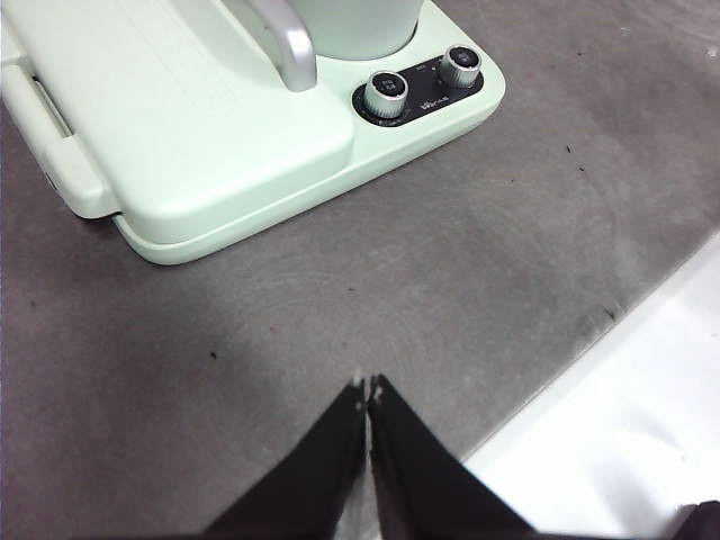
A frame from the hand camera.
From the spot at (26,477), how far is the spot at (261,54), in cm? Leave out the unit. 30.8
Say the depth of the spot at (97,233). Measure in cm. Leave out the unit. 37.4
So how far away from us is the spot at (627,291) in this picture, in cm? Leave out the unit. 44.6
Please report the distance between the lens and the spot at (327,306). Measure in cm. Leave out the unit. 38.4
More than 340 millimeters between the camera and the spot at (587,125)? yes
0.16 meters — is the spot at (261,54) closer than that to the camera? no
